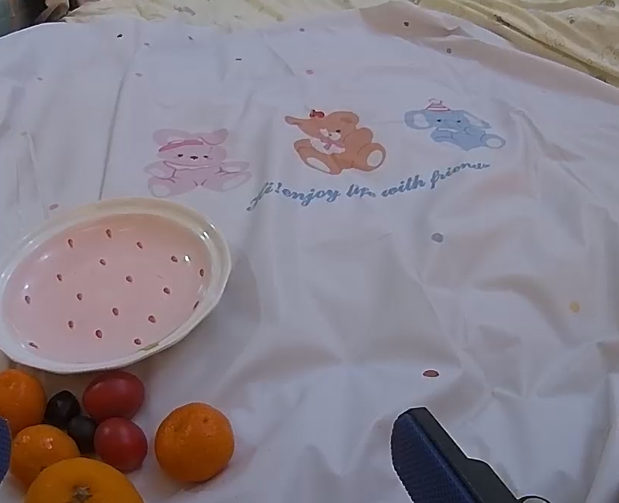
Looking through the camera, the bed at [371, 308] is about 33 cm away.
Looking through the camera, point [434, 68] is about 73 cm away.
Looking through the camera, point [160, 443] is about 22 cm away.
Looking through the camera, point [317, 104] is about 59 cm away.
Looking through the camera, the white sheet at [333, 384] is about 28 cm away.
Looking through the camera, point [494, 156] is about 49 cm away.
